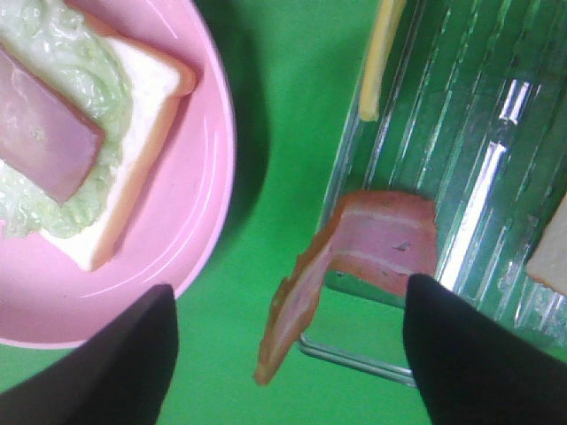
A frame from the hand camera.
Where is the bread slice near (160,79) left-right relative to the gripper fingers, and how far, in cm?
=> left 5.0 cm
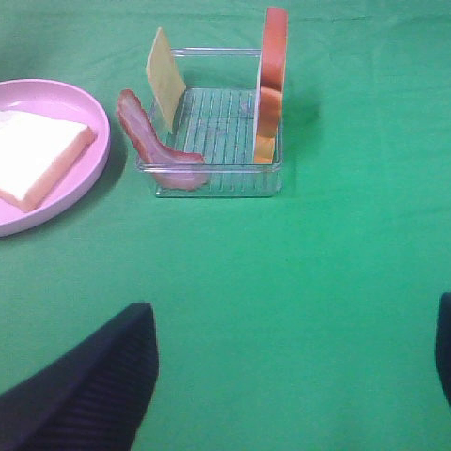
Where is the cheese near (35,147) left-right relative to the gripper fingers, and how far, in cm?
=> left 24.2 cm
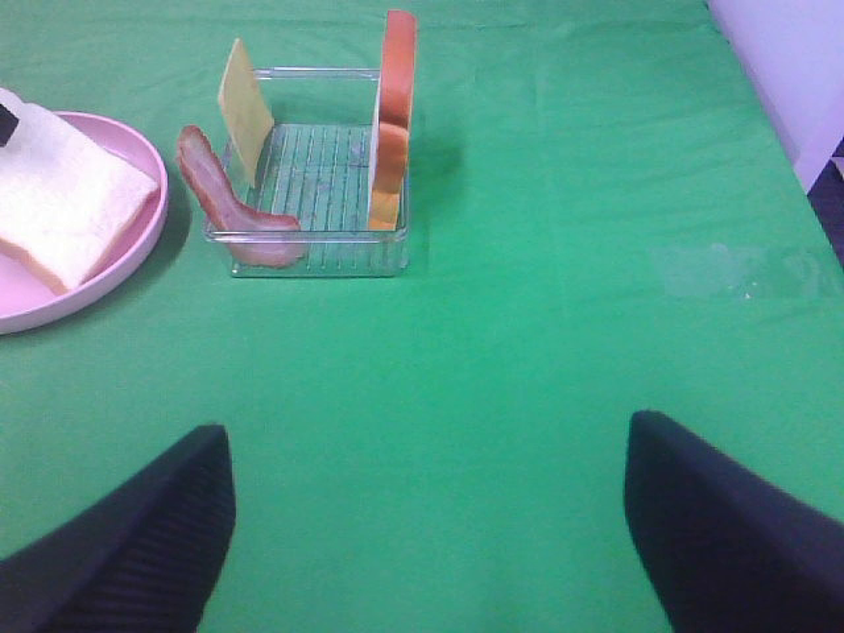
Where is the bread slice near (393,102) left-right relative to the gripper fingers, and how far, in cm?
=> left 1.1 cm
